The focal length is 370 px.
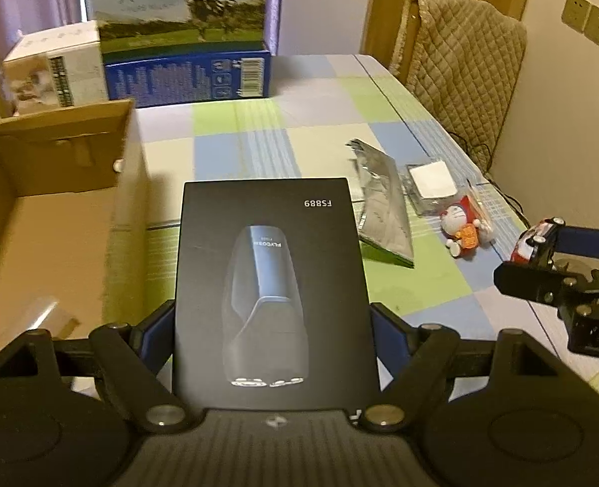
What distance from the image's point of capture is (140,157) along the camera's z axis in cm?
39.6

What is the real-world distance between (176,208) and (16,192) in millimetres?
242

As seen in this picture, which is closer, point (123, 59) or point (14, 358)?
point (14, 358)

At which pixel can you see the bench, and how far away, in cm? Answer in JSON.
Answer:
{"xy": [321, 126], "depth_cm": 59.0}

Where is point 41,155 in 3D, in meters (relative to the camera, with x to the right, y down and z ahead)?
(-0.320, -0.105, 0.375)

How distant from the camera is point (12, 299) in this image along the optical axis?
0.32 m

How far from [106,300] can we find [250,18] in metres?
0.49

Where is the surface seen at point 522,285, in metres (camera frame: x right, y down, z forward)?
(0.117, 0.024, 0.170)

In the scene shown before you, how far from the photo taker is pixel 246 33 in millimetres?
525

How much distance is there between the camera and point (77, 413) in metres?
0.05

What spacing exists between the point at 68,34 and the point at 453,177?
0.69 meters

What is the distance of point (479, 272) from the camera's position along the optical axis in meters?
0.43

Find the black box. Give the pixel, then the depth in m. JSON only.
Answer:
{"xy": [274, 281], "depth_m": 0.143}

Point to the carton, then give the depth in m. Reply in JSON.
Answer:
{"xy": [16, 221], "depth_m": 0.387}

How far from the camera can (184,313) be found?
135mm

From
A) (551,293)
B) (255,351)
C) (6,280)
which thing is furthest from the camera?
(6,280)

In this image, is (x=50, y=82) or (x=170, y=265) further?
(x=50, y=82)

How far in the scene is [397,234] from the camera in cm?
42.4

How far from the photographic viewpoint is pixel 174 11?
0.46m

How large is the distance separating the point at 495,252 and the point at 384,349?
15.80 inches
